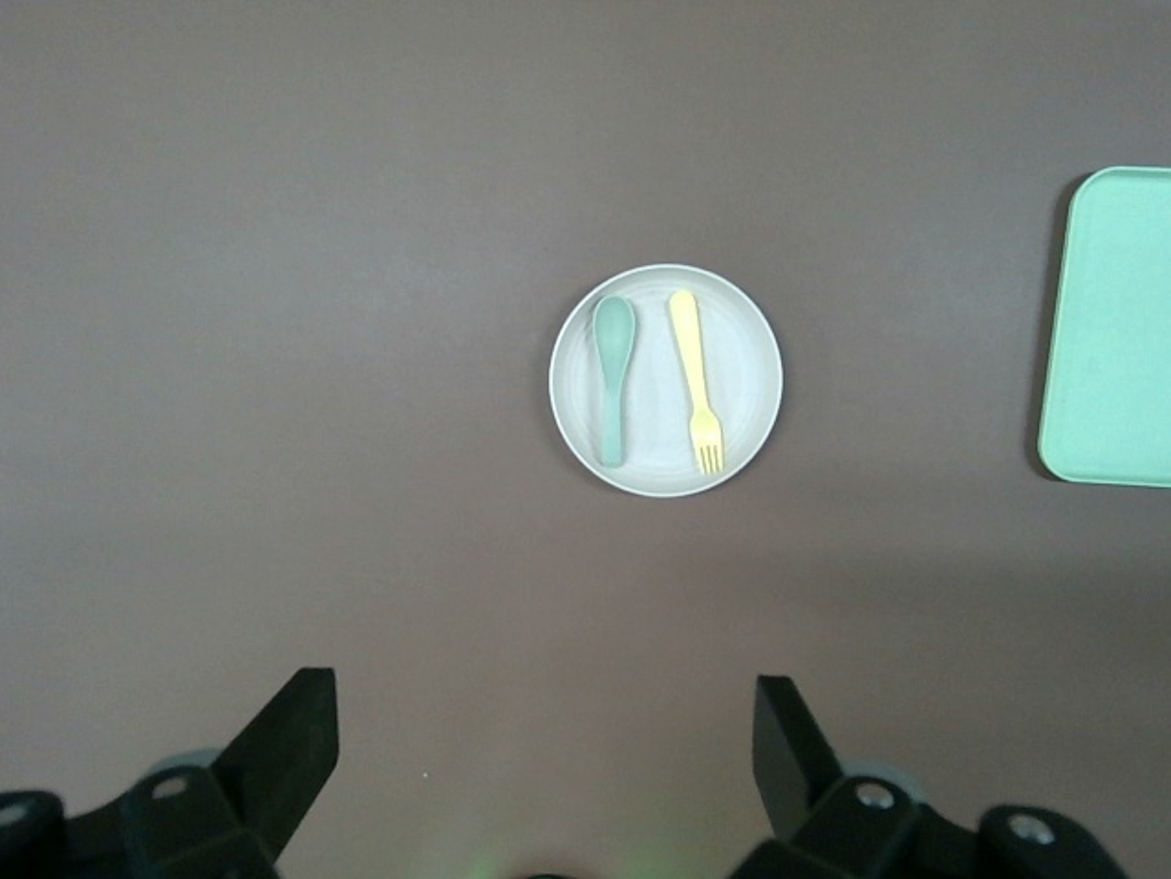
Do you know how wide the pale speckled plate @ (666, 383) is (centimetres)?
It's about 20.4 cm across.
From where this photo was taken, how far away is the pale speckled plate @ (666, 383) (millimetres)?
It's about 631 mm away.
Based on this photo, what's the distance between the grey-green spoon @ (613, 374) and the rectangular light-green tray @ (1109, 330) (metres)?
I'd say 0.426 m.
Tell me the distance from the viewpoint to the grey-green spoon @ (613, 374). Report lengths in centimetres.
Depth: 62.4 cm.
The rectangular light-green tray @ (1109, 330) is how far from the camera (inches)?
About 23.7 in.
